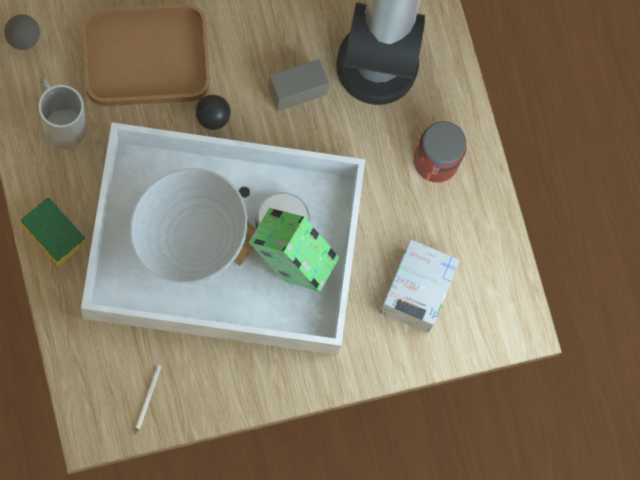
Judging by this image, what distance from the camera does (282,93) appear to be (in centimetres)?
309.5

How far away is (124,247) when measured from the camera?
120.78 inches

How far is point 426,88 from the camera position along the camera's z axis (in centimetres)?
317.5

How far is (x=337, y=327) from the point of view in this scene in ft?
9.802

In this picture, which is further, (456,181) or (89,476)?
(89,476)

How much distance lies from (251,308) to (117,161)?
319 mm

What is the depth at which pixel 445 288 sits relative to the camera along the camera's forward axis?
9.921 feet

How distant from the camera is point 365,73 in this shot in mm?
3116

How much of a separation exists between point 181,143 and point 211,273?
0.228 meters

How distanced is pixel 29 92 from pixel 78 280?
320 millimetres

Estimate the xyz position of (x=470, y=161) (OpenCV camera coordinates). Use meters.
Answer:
(0.243, -0.127, 3.149)

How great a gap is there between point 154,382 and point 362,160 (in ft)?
1.555

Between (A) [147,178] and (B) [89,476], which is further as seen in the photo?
(B) [89,476]

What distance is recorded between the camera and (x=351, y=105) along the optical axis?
3.158 meters

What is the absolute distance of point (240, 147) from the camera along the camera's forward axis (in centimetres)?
305.1

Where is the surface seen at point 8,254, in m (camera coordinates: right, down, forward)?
(-0.622, 0.029, 3.894)
